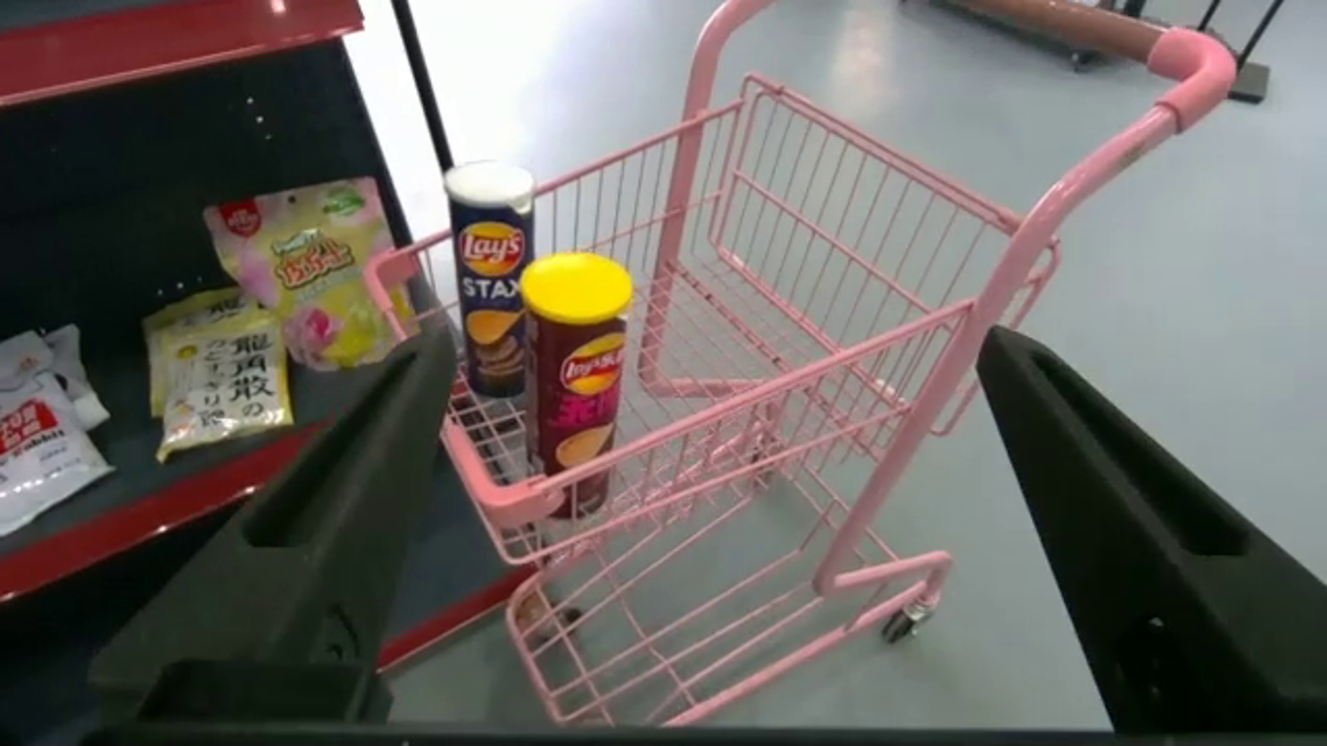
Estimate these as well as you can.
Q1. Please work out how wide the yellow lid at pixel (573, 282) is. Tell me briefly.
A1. Something like 6.6 centimetres.

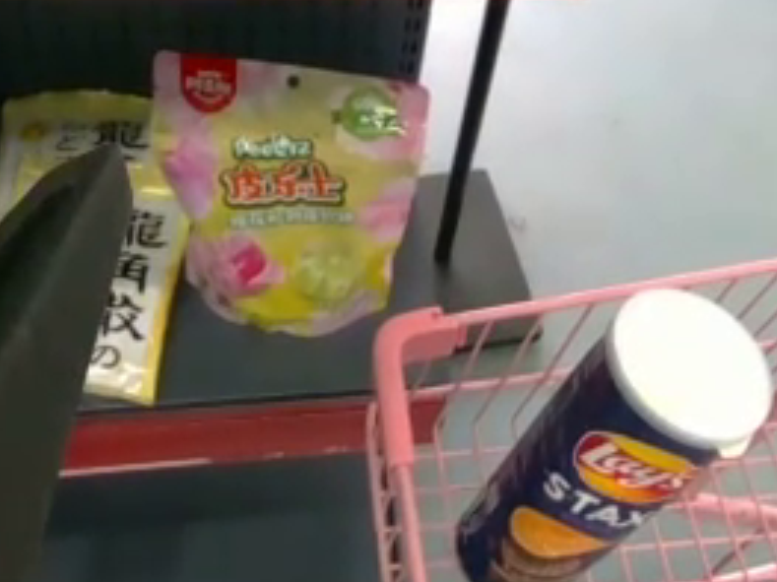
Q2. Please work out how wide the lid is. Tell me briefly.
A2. Something like 6.7 centimetres.

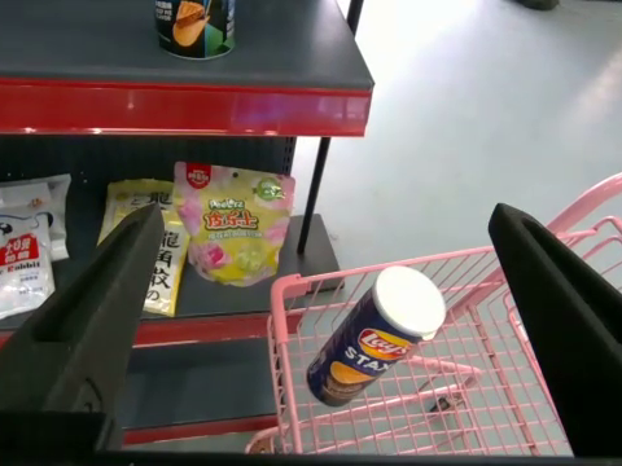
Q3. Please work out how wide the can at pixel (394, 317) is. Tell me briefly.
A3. Something like 6.2 centimetres.

